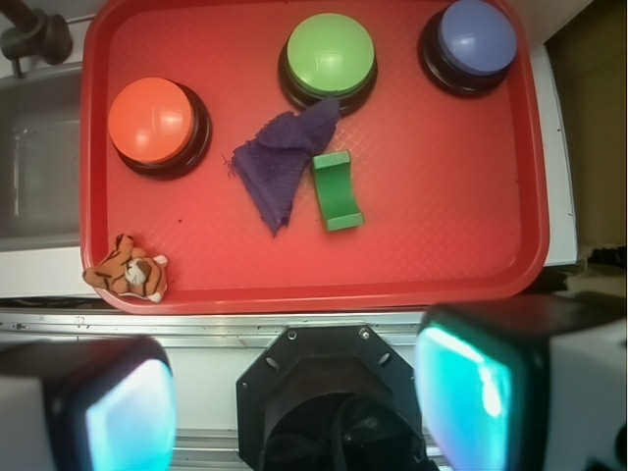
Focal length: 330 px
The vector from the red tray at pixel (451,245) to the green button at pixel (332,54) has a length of 19.0 centimetres.
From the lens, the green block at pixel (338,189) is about 27.2 centimetres away.
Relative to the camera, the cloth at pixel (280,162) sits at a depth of 26.7 centimetres.
